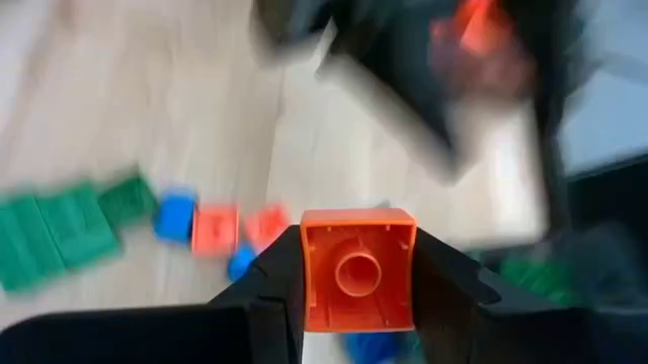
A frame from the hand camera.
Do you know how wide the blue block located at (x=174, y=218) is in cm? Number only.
2.4
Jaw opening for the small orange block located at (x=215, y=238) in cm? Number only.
3.1
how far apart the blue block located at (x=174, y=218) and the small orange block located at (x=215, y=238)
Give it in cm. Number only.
3.2
